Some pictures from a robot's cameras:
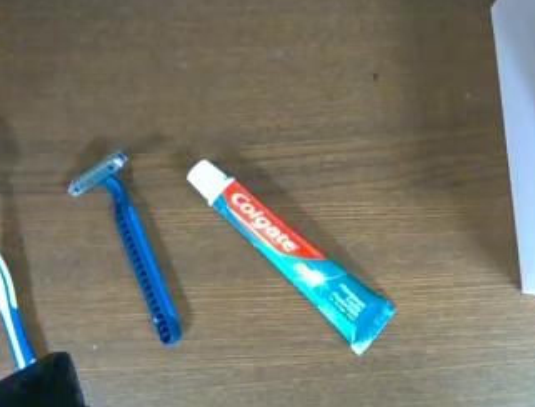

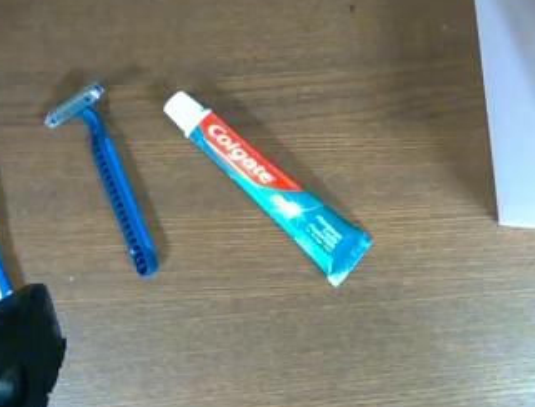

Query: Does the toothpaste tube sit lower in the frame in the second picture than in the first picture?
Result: no
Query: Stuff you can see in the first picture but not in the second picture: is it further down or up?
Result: up
